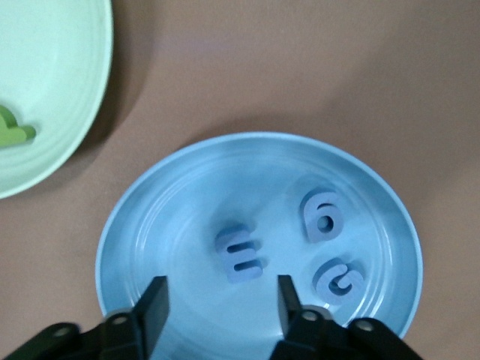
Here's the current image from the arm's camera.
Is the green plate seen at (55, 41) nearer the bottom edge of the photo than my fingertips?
no
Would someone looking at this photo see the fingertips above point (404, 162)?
no
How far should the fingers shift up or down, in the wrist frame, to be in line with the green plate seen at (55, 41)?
0.136 m up
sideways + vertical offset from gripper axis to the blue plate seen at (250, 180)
0.017 m right, 0.058 m up
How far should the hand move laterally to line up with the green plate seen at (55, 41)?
0.091 m left
